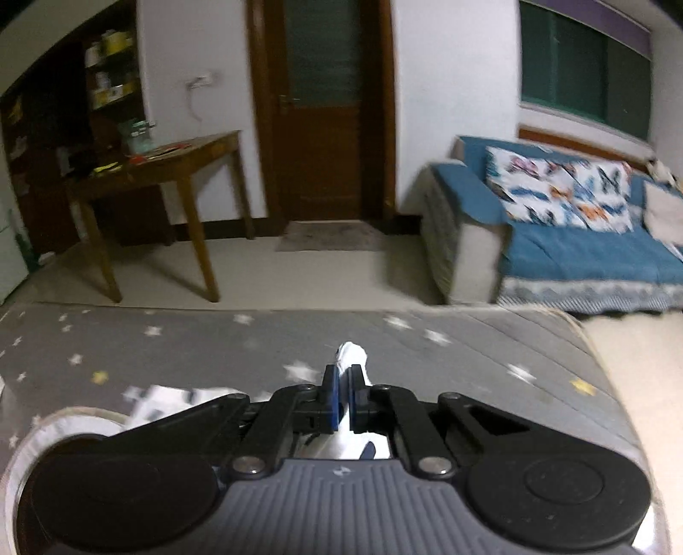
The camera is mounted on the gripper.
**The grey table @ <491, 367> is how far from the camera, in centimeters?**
I'd say 32.0 cm.

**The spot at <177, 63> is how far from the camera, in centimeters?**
I'd say 145.3 cm.

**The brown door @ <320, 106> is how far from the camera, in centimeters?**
I'd say 184.9 cm.

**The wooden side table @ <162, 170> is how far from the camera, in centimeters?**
I'd say 115.3 cm.

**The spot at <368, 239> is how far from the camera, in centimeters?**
I'd say 205.5 cm.

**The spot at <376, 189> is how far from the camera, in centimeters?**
I'd say 214.3 cm.

